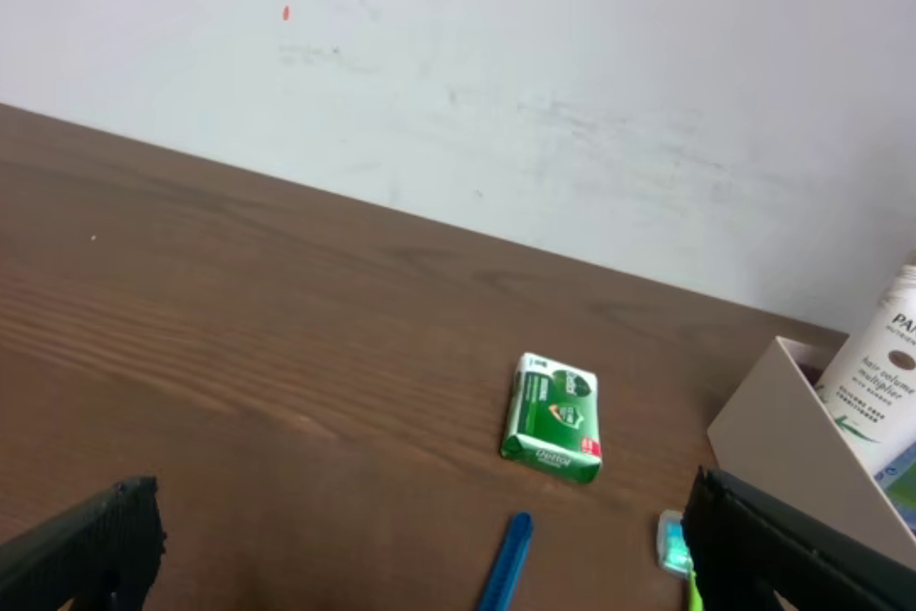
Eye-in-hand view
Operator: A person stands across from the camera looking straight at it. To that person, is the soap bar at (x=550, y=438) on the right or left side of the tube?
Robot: right
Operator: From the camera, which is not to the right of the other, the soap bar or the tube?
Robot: the soap bar
